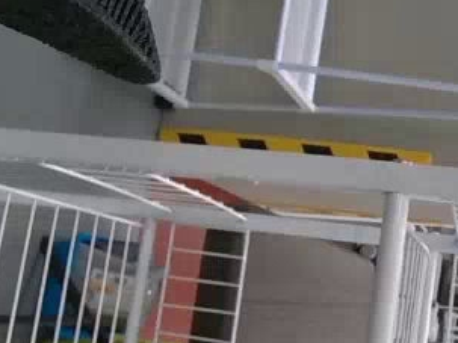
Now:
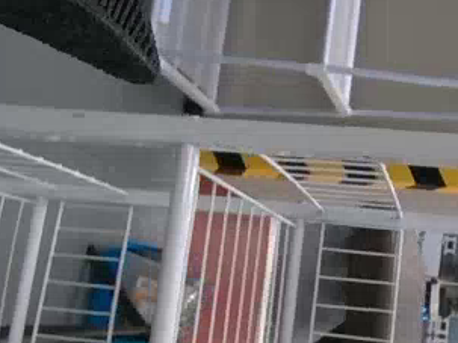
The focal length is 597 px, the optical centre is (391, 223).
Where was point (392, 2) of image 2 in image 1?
out of view
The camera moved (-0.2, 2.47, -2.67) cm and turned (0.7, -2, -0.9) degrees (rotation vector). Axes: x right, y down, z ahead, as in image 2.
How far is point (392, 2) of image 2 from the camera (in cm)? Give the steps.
Match in image 1: out of view, so can't triangulate
Depth by eye ~ 170.6 cm
